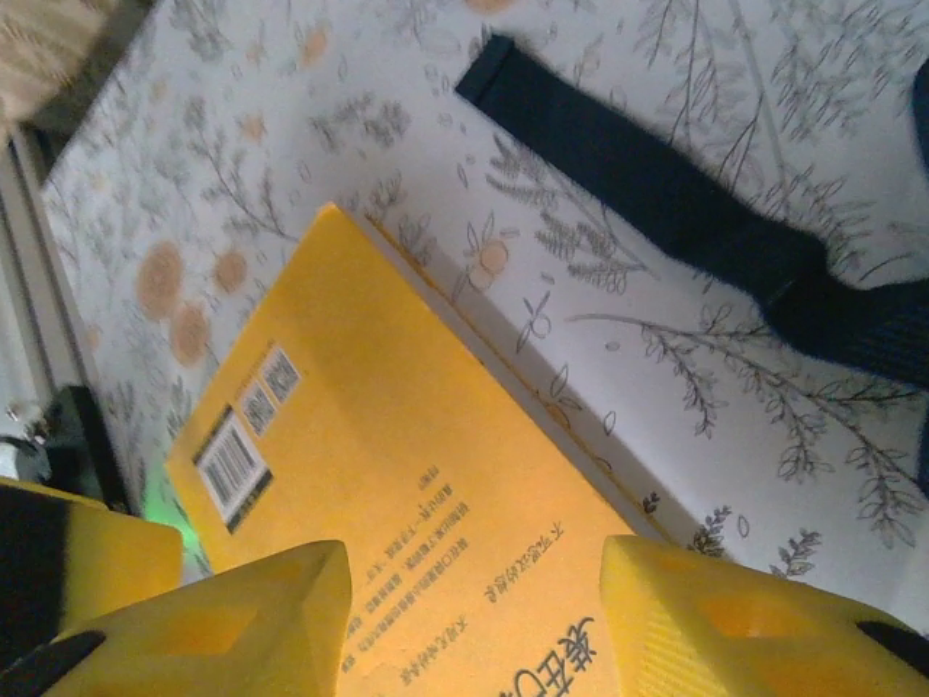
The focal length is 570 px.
Looking through the camera, which side of the dark bag strap at (653, 190) does the book at (394, 481) not sit on, right or left?
right
Rotate the picture 90 degrees anticlockwise: which edge, bottom or top, is the dark bag strap at (653, 190) now closer to?
top
Which side of the photo, top or bottom, should a crop start from so that the book at (394, 481) disappears before the dark bag strap at (653, 190)?
bottom
